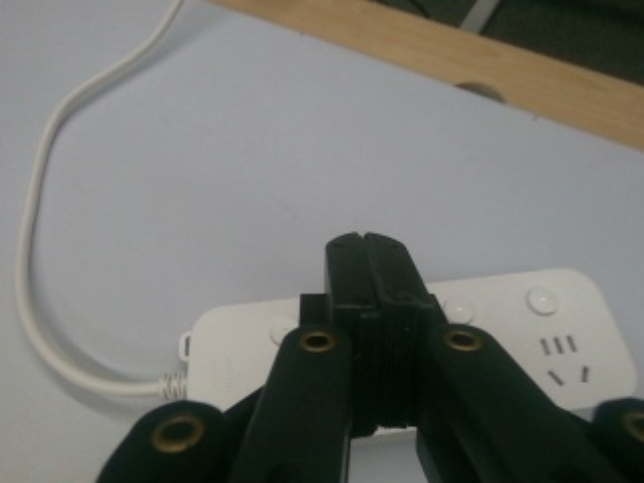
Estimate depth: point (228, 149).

Roughly 30.7cm

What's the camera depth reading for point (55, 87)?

Roughly 34.1cm

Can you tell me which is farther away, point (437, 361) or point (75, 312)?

Point (75, 312)

